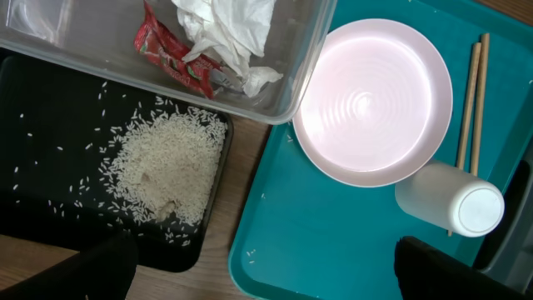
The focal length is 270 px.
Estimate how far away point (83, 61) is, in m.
0.281
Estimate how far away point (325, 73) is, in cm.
30.8
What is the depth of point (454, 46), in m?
0.322
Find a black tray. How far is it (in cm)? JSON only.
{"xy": [48, 92], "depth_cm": 29.2}
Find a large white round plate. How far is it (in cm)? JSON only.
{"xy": [372, 116], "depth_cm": 32.1}
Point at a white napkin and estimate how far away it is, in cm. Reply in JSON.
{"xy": [226, 25], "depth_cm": 24.8}
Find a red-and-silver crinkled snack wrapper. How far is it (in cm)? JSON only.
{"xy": [158, 45], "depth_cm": 24.8}
